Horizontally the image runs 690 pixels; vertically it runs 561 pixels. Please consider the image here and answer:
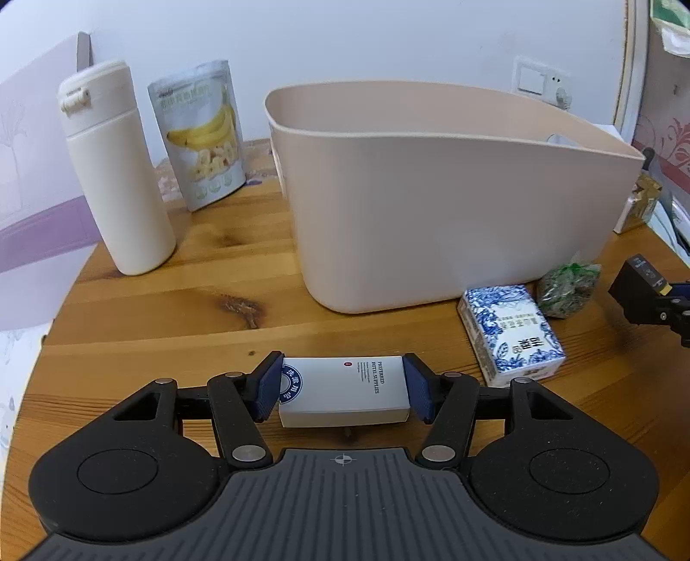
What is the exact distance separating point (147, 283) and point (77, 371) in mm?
98

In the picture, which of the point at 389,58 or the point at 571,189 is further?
the point at 389,58

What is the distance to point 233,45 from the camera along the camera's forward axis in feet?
1.269

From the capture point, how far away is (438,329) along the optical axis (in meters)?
0.196

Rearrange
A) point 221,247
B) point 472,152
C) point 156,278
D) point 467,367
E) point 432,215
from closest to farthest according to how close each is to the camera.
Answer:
point 472,152, point 432,215, point 467,367, point 156,278, point 221,247

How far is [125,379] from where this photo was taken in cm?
16.7

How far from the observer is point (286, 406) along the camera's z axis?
0.129m

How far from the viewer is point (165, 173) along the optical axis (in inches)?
16.59

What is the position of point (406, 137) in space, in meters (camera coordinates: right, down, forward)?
(0.024, -0.057, 0.115)

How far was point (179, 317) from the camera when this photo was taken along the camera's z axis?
20.7cm

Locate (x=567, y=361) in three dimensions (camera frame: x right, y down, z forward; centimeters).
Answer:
(14.6, 5.1, 17.0)

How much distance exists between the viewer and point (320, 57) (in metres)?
0.429

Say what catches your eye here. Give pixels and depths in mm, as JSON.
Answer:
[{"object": "wooden table", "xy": [173, 311], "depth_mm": 212}, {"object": "herb bag", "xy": [565, 289], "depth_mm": 162}, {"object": "cream bottle", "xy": [117, 173], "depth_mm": 184}, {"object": "white box", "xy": [343, 389], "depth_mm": 135}, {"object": "beige bin", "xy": [431, 207], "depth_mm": 144}, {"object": "blue-patterned packet", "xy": [511, 335], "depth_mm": 162}]

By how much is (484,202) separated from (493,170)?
0.062 ft

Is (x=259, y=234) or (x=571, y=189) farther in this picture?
(x=259, y=234)

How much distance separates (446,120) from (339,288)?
0.809 feet

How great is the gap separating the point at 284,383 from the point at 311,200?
0.273ft

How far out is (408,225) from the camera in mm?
150
